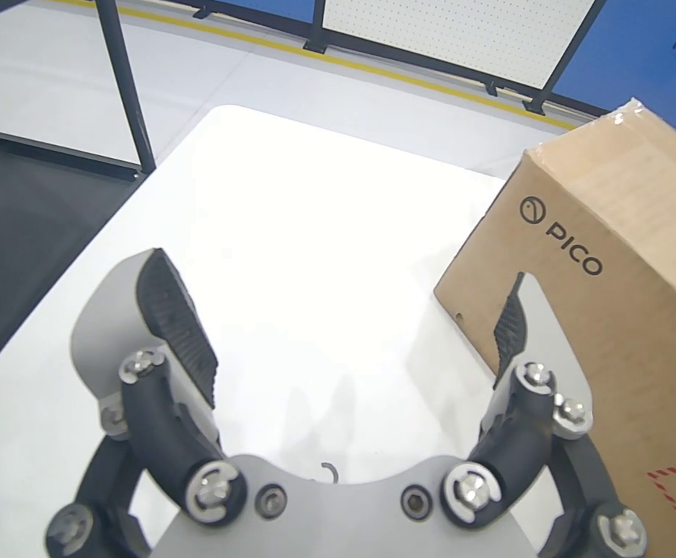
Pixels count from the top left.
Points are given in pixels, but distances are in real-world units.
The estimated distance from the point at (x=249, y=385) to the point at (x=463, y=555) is 0.23 metres.
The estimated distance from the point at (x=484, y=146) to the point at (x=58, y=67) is 2.13 metres.
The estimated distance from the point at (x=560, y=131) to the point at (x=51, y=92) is 2.74 metres.
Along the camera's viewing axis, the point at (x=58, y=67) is 1.49 metres out.
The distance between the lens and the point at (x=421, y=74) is 2.14 metres.
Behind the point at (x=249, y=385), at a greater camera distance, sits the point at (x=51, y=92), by 1.12 metres.
